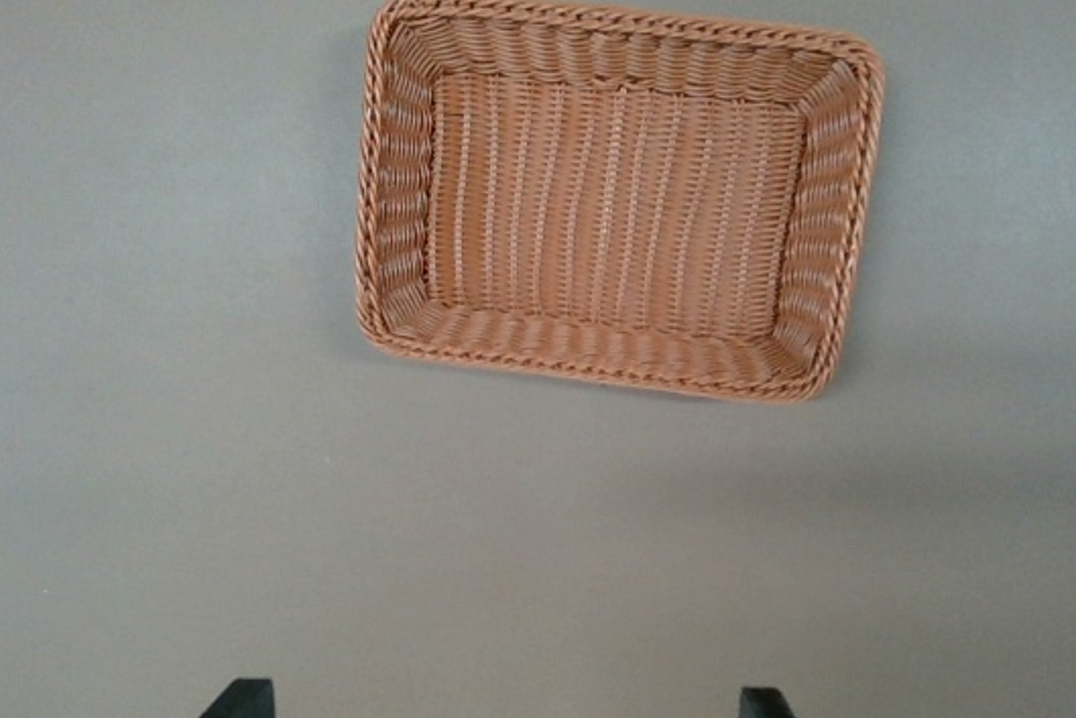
Q1. Give me the width of the yellow wicker tray, please. (Unit: m)
A1. 0.341

Q2. From where this photo was taken, how far away is the yellow wicker tray (m)?
A2. 0.590

